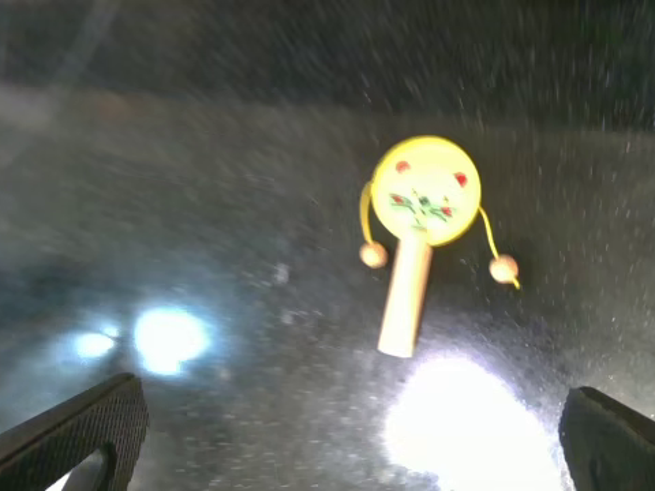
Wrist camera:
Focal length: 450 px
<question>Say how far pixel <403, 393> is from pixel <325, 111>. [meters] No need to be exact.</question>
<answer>Somewhere around 0.14 meters.</answer>
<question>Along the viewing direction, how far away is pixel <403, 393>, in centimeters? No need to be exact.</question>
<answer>Pixel <403, 393> sits about 21 centimeters away.</answer>
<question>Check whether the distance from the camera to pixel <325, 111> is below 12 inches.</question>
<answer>Yes.</answer>
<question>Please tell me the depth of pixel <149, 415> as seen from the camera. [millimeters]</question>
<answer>258 millimeters, roughly.</answer>
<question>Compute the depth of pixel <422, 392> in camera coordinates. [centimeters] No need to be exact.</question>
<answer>About 20 centimeters.</answer>
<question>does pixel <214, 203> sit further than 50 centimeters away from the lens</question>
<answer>No.</answer>
